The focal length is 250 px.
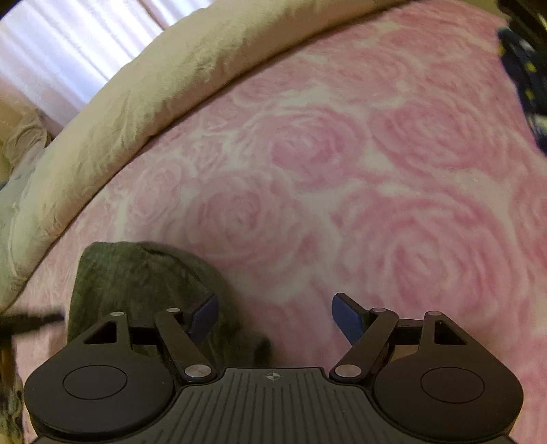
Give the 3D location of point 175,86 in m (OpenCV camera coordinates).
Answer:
(-0.154, -0.245, 0.341)

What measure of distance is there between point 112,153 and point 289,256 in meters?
0.395

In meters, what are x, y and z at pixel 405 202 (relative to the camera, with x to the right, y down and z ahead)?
(0.099, -0.025, 0.168)

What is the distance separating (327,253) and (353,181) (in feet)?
0.214

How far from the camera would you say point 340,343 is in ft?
0.479

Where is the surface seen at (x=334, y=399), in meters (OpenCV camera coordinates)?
(0.015, 0.037, 0.049)

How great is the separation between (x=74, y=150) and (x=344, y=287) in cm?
56.2

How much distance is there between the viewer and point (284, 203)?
21.5 cm

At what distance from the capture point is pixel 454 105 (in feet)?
0.598

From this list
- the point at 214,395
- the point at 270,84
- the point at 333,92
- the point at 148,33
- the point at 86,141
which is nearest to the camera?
the point at 214,395

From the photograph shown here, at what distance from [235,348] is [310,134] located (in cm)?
20.9

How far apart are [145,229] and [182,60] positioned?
0.290 meters

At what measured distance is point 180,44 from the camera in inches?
14.24

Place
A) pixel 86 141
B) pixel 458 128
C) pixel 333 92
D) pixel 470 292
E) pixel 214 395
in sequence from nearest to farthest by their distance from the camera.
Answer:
pixel 214 395 < pixel 470 292 < pixel 458 128 < pixel 333 92 < pixel 86 141

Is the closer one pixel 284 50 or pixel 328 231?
pixel 328 231

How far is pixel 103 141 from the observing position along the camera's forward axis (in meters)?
0.376

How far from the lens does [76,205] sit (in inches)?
16.65

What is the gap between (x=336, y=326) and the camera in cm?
15.2

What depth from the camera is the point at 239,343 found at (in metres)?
0.168

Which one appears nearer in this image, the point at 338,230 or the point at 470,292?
the point at 470,292

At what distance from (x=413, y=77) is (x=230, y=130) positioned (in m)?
0.241

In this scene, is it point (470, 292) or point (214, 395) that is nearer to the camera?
point (214, 395)

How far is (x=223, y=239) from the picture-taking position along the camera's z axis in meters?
0.227
